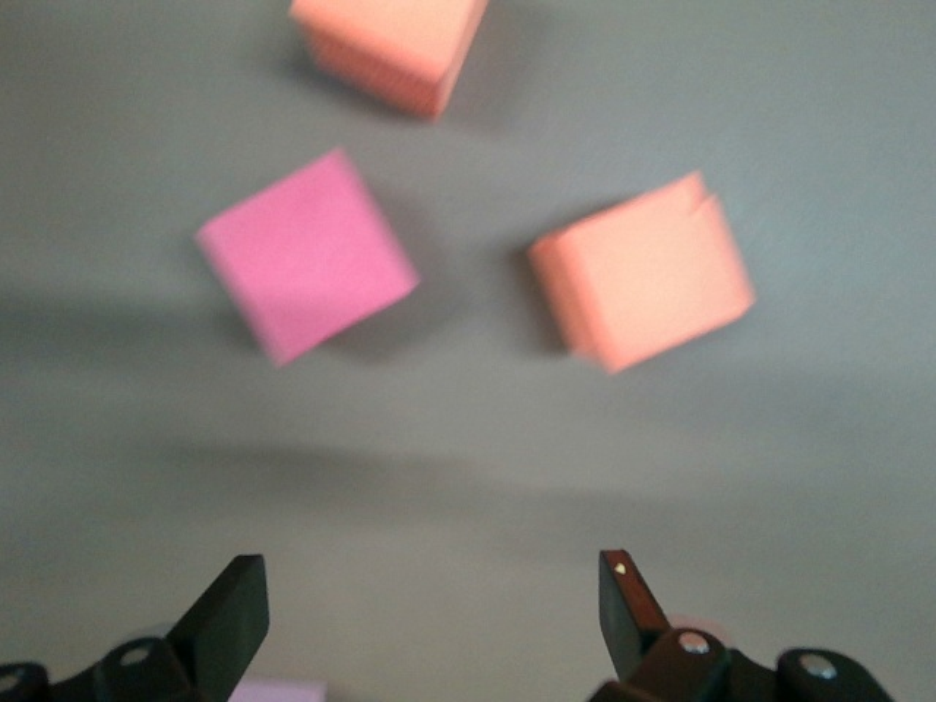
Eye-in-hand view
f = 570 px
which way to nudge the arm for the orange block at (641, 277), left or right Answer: right
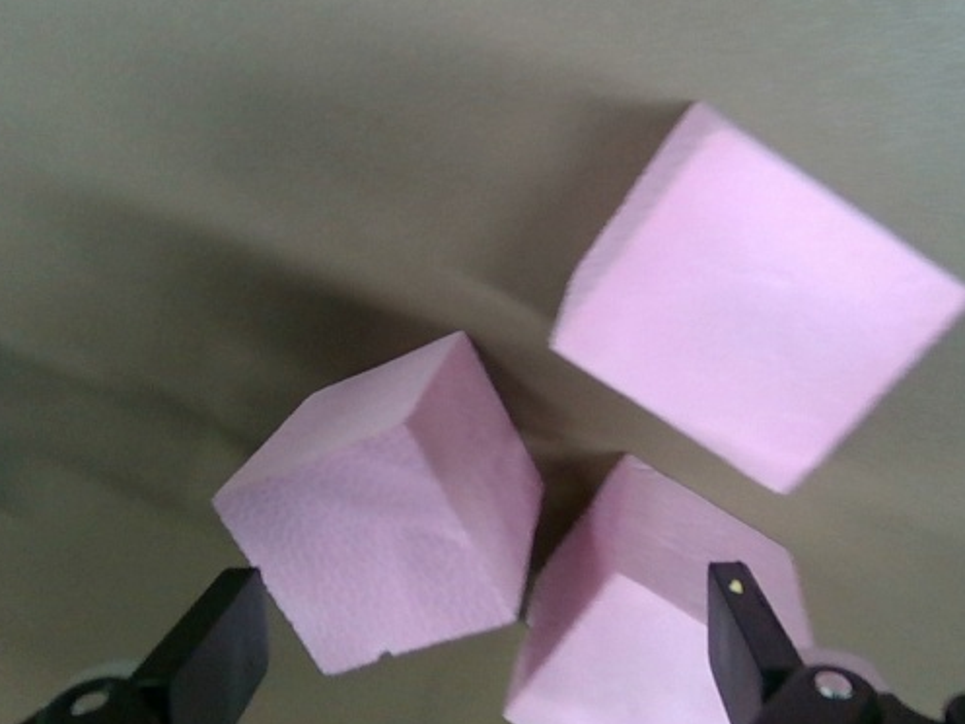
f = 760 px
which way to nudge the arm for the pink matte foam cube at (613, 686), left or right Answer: right
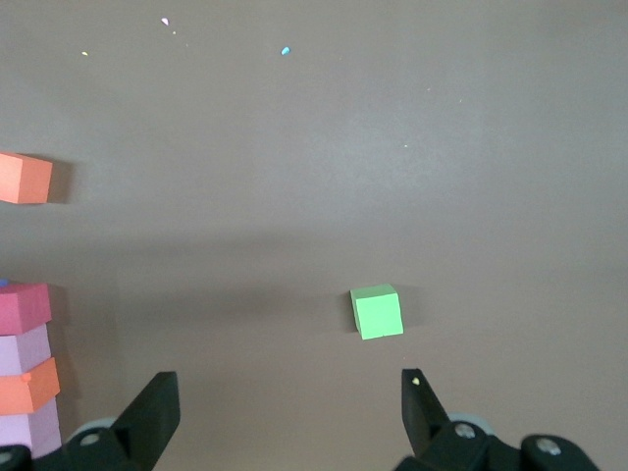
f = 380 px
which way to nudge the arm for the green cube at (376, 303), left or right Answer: right
